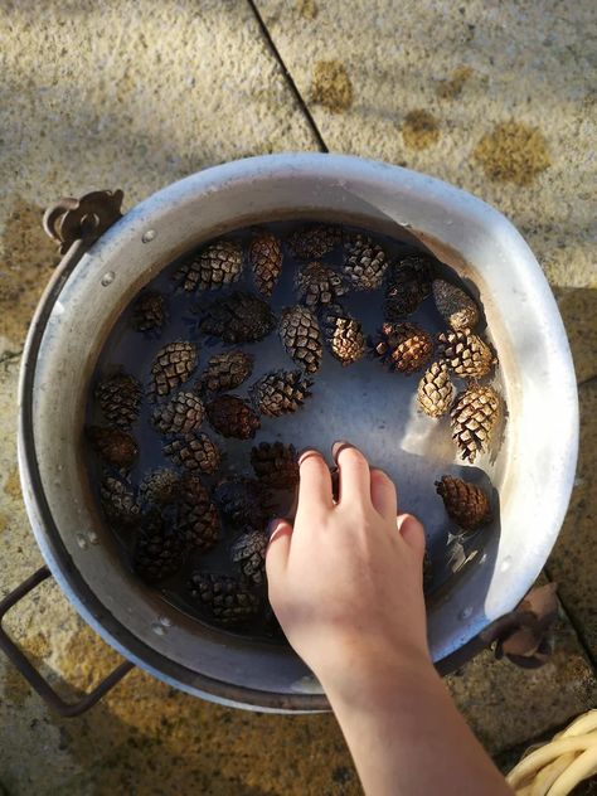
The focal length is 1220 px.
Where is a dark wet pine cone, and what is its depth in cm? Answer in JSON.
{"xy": [237, 319], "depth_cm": 78.2}
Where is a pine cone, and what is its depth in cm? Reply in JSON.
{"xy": [475, 420], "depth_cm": 78.3}
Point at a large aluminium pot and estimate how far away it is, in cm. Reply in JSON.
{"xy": [238, 207], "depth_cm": 76.2}
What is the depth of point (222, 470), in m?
0.796
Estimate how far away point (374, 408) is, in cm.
81.2
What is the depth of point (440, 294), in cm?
79.3
